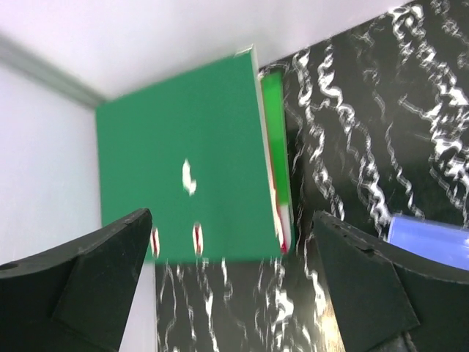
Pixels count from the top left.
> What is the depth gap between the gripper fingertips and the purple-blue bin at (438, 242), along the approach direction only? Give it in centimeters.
Only counting the approach direction, the purple-blue bin is forward of the fingertip plane by 8.3 cm.
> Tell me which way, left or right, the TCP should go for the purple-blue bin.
To bring the tool in line with the purple-blue bin, nudge it right.
